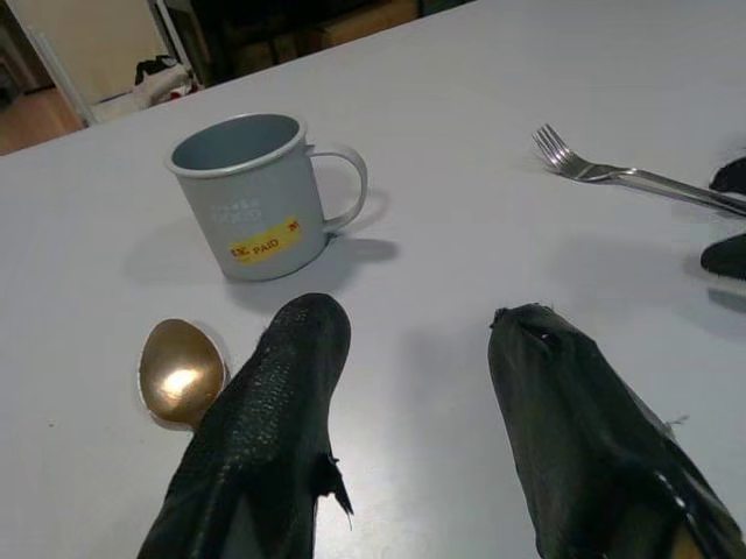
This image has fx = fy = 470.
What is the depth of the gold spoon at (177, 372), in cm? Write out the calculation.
Actual size ≈ 4.5 cm
Opposite edges: (150, 412), (205, 334)
Size in pixels = √((205 − 150)² + (412 − 334)²) = 95 px
Depth = focal length × actual size / size in pixels = 470 × 4.5 / 95 = 22.3 cm
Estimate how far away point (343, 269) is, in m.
0.285
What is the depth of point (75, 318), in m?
0.287
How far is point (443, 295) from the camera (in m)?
0.257
